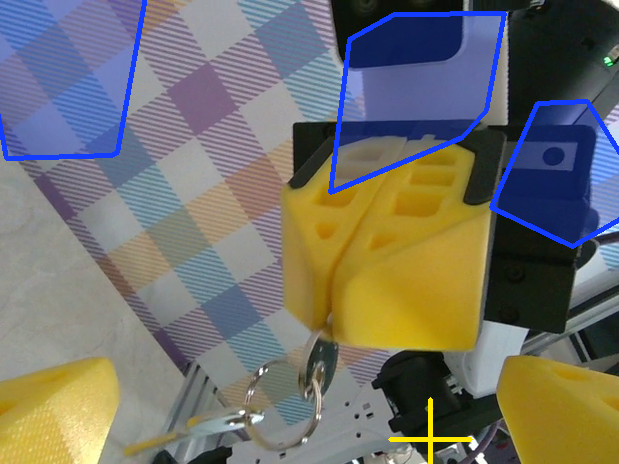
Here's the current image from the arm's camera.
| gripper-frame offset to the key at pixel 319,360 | 0.00 m to the right, 0.02 m up, 0.02 m back. |
